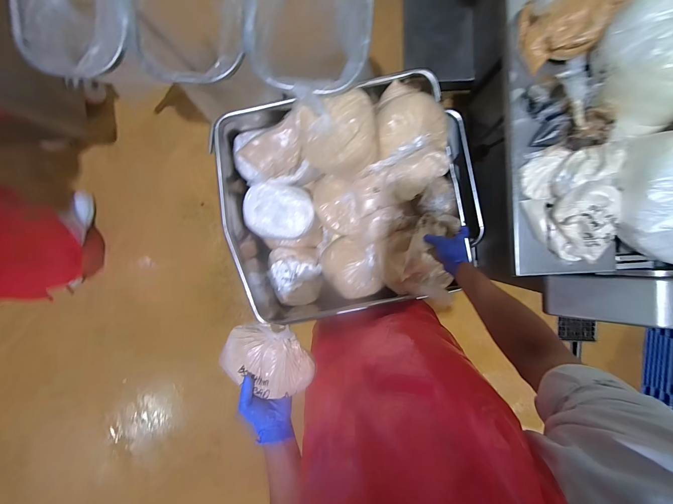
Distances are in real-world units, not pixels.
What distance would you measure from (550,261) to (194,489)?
7.680 ft

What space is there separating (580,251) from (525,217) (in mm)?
116

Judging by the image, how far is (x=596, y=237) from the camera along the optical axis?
20.90 inches

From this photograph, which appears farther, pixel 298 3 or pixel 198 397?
pixel 198 397

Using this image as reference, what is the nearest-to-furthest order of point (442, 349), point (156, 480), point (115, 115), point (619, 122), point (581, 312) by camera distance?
1. point (442, 349)
2. point (619, 122)
3. point (581, 312)
4. point (115, 115)
5. point (156, 480)

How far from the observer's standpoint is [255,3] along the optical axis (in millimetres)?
732

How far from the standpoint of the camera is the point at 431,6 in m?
1.556

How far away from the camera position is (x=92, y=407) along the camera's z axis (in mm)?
1779

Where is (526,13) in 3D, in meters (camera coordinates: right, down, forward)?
(0.384, -0.484, 0.583)

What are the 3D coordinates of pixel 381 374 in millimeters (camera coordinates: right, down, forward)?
(69, 186, 437)

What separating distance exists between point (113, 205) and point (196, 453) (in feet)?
5.140

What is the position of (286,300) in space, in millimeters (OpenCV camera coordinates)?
(-192, 187, 1097)

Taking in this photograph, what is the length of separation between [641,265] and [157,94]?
204.3cm

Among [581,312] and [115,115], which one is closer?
[581,312]

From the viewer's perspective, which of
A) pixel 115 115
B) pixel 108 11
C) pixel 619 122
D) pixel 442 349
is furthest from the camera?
pixel 115 115

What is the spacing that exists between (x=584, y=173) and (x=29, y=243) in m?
2.057

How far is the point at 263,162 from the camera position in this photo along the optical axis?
3.030ft

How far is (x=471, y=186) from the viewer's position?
918 mm

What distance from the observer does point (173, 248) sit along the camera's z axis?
1655 millimetres

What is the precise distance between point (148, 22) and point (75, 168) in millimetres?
1153

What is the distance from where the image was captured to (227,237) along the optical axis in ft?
2.877

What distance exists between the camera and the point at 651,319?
2.010 feet
